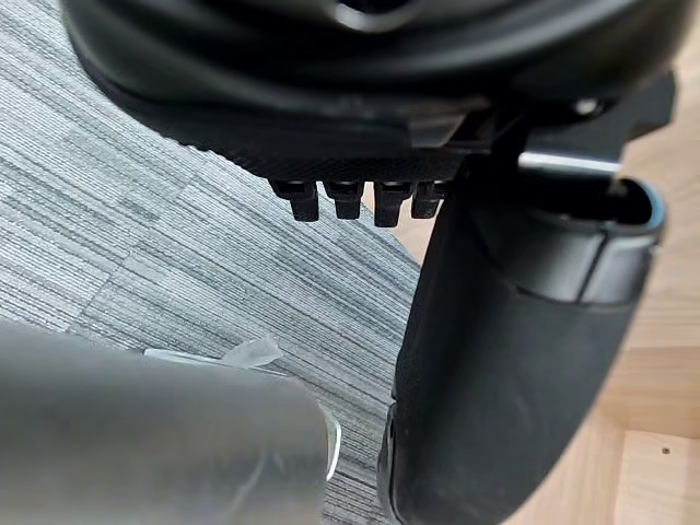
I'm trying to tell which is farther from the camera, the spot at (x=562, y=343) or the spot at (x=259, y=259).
the spot at (x=259, y=259)
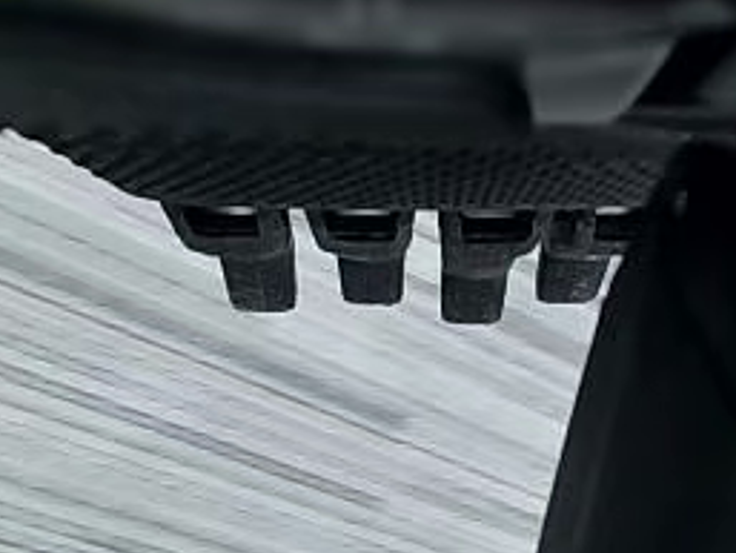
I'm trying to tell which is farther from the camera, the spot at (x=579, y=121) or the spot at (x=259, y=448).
the spot at (x=259, y=448)
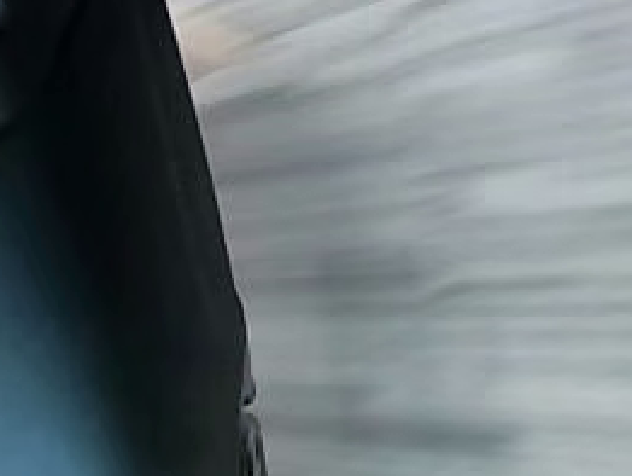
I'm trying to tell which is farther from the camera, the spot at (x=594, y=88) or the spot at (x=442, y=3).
the spot at (x=442, y=3)
